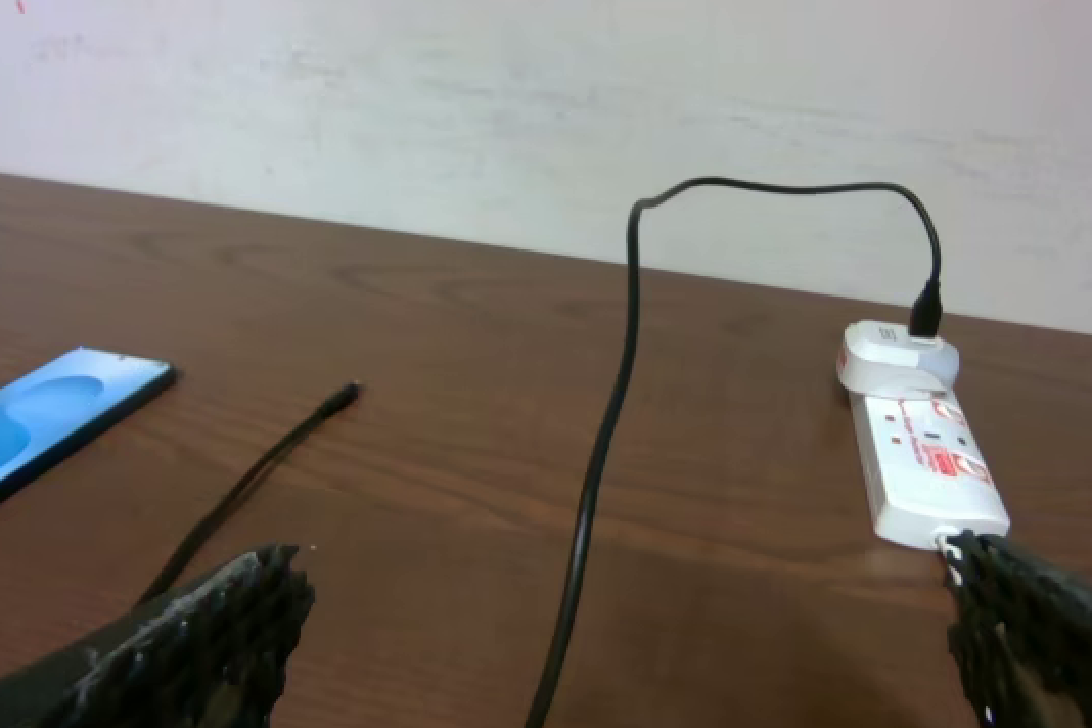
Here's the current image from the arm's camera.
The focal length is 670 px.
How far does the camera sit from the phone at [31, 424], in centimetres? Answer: 35.4 cm
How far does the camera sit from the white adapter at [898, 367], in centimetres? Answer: 40.3 cm
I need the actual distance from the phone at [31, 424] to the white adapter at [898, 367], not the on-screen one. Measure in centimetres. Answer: 49.0 cm
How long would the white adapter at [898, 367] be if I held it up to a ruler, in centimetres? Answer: 7.0 cm
